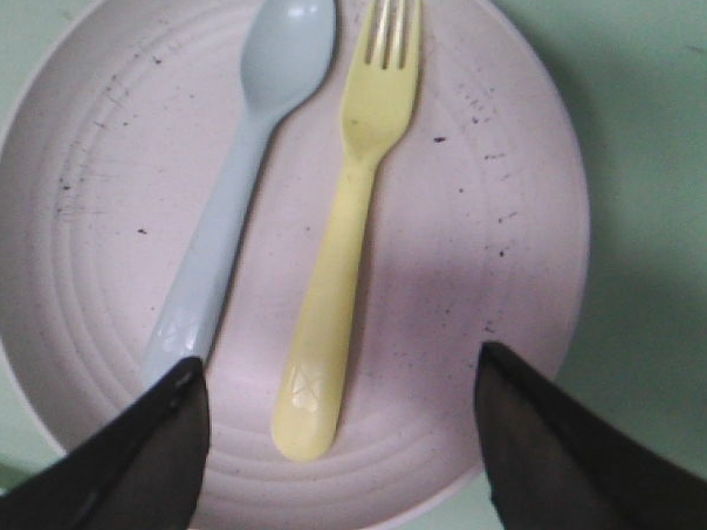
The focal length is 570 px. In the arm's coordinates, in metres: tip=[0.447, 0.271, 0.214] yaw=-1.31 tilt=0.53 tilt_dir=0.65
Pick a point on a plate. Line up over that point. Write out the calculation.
Plate: pixel (119, 137)
Going straight down, the gripper lands at: (403, 358)
Offset right in the image ≈ -0.103 m
Offset up in the image ≈ 0.083 m
Image right, in the arm's axes = (cos(yaw), sin(yaw)) = (cos(-1.31), sin(-1.31)) = (0.258, -0.966)
Image up, in the arm's axes = (-sin(yaw), cos(yaw)) = (0.966, 0.258)
Move = offset right · image right + offset up · image up = -0.103 · (0.258, -0.966) + 0.083 · (0.966, 0.258) = (0.054, 0.121) m
New position = tip + move = (0.447, 0.271) + (0.054, 0.121) = (0.501, 0.392) m
Distance to move = √(0.054² + 0.121²) = 0.133 m
Lined up before the move (within 0.02 m)? 0.133 ≥ 0.02, so no
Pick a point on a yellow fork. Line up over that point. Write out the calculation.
Yellow fork: pixel (382, 78)
Going straight down, the gripper lands at: (403, 358)
Offset right in the image ≈ -0.003 m
Offset up in the image ≈ 0.097 m
Image right, in the arm's axes = (cos(yaw), sin(yaw)) = (cos(-1.31), sin(-1.31)) = (0.258, -0.966)
Image up, in the arm's axes = (-sin(yaw), cos(yaw)) = (0.966, 0.258)
Move = offset right · image right + offset up · image up = -0.003 · (0.258, -0.966) + 0.097 · (0.966, 0.258) = (0.093, 0.028) m
New position = tip + move = (0.447, 0.271) + (0.093, 0.028) = (0.540, 0.299) m
Distance to move = √(0.093² + 0.028²) = 0.097 m
Lined up before the move (within 0.02 m)? 0.097 ≥ 0.02, so no
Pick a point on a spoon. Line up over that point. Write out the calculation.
Spoon: pixel (286, 59)
Going straight down, the gripper lands at: (403, 358)
Offset right in the image ≈ -0.035 m
Offset up in the image ≈ 0.105 m
Image right, in the arm's axes = (cos(yaw), sin(yaw)) = (cos(-1.31), sin(-1.31)) = (0.258, -0.966)
Image up, in the arm's axes = (-sin(yaw), cos(yaw)) = (0.966, 0.258)
Move = offset right · image right + offset up · image up = -0.035 · (0.258, -0.966) + 0.105 · (0.966, 0.258) = (0.092, 0.061) m
New position = tip + move = (0.447, 0.271) + (0.092, 0.061) = (0.539, 0.332) m
Distance to move = √(0.092² + 0.061²) = 0.110 m
Lined up before the move (within 0.02 m)? 0.110 ≥ 0.02, so no
